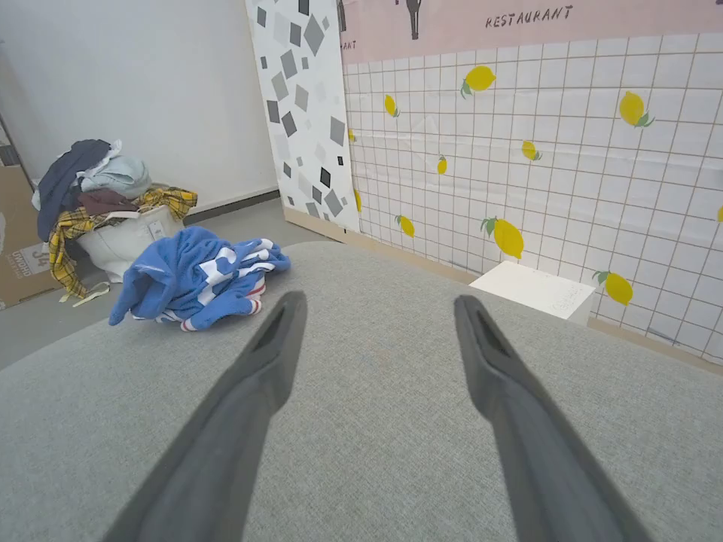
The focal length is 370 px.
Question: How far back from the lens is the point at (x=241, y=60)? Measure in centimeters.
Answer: Its depth is about 177.1 centimeters.

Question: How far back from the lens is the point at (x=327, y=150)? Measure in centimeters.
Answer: Its depth is about 131.7 centimeters.

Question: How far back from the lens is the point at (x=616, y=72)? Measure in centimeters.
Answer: Its depth is about 62.5 centimeters.

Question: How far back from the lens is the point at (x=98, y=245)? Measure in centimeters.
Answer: Its depth is about 130.4 centimeters.

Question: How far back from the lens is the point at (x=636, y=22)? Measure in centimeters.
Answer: Its depth is about 58.0 centimeters.

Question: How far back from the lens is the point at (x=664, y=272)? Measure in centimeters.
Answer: Its depth is about 68.6 centimeters.

